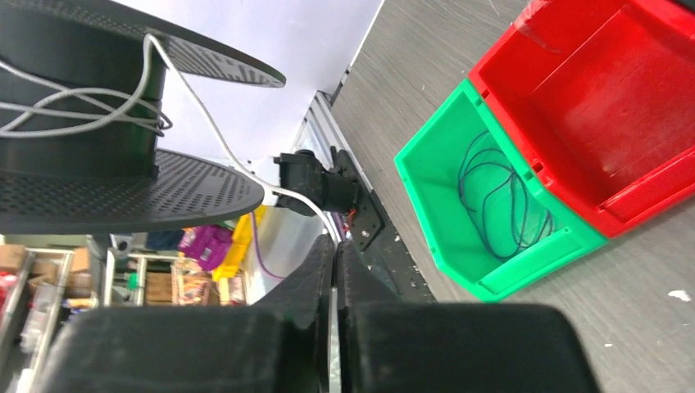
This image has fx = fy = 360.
Between point (615, 232) and point (616, 19), how far is it? -> In the real scene, point (616, 19) and point (615, 232) are separated by 0.188 meters, point to point.
Give me the depth of point (503, 83). -> From the look of it, point (503, 83) is 0.340 meters from the camera.
Which object has the greater depth, point (315, 38) or point (651, 322)? -> Between point (315, 38) and point (651, 322), the more distant from the lens is point (315, 38).
What distance separates point (512, 221) from the camera? -> The camera depth at point (512, 221) is 0.358 meters.
Distance from camera: which is greater, point (616, 19) or point (615, 232)? -> Of point (616, 19) and point (615, 232), the camera is farther from point (616, 19).
What's the camera's distance to point (47, 77)? -> Point (47, 77) is at a depth of 0.140 meters.
